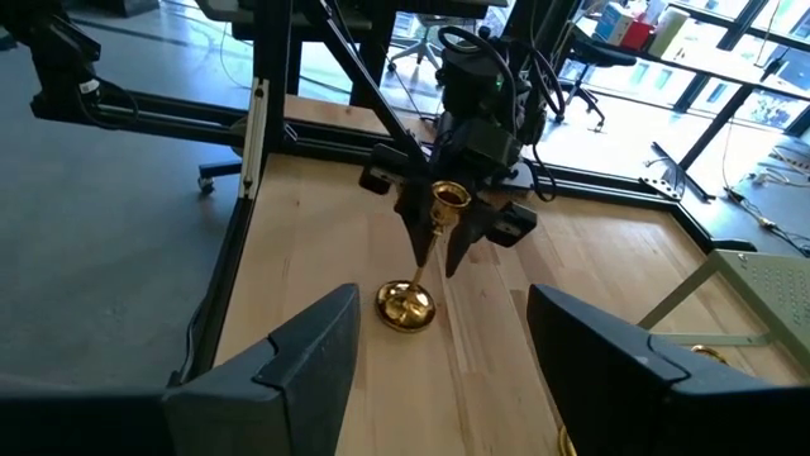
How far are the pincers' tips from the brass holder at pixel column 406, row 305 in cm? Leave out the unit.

33.3

